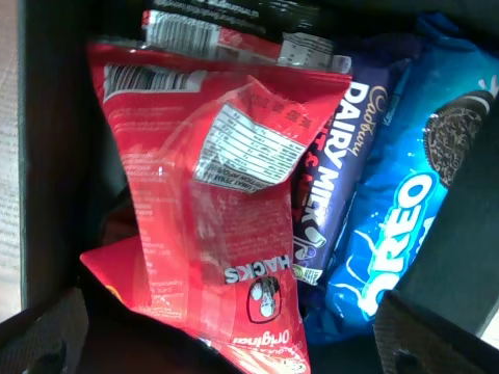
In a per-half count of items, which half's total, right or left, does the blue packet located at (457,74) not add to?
Left
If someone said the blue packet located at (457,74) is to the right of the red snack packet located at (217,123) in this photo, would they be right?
Yes
